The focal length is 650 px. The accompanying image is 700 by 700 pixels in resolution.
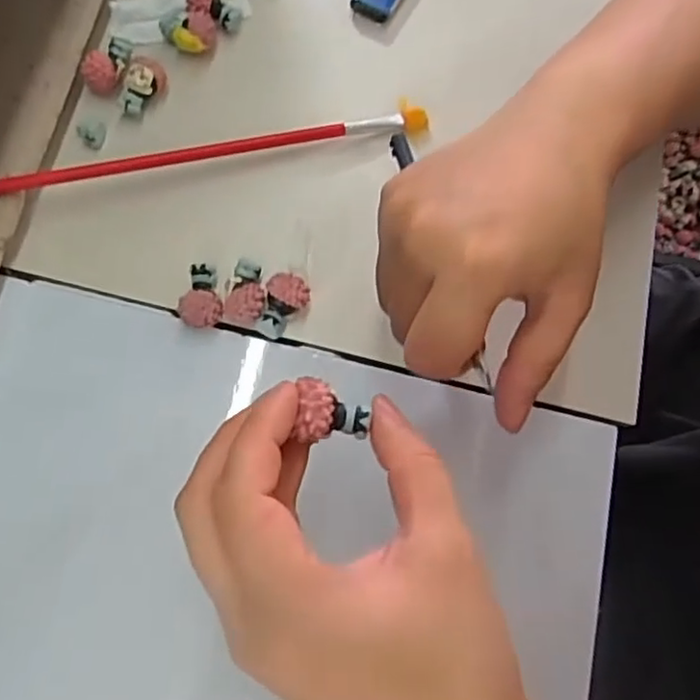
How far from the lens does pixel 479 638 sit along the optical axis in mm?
182

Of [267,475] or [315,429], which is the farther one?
[315,429]

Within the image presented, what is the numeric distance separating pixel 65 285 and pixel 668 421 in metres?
0.38

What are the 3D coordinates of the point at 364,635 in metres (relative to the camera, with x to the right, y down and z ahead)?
(0.003, 0.069, 0.164)

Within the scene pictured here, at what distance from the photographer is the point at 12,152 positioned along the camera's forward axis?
0.954 ft

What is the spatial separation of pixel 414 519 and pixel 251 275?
148mm

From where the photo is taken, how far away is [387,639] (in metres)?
0.17

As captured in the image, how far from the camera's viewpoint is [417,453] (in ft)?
0.64

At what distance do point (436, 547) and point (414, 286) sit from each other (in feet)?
0.28

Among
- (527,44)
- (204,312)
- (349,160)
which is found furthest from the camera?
(527,44)

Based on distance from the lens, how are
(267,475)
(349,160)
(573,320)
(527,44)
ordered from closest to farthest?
1. (267,475)
2. (573,320)
3. (349,160)
4. (527,44)

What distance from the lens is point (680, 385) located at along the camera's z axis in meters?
0.46

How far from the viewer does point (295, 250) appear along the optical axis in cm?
31.1

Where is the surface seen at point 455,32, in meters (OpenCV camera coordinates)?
(0.058, -0.174, 0.351)

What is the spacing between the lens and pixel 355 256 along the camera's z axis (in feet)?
1.03

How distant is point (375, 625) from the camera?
167 millimetres

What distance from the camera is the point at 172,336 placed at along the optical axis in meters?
0.30

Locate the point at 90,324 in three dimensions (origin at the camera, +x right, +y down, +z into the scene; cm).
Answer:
(-12.2, -1.2, 29.6)

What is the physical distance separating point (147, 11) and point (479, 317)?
257 mm

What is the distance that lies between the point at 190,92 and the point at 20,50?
8.6 cm

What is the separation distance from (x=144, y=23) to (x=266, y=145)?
0.337ft

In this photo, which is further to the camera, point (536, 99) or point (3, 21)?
point (3, 21)

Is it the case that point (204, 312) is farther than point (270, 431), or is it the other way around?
point (204, 312)
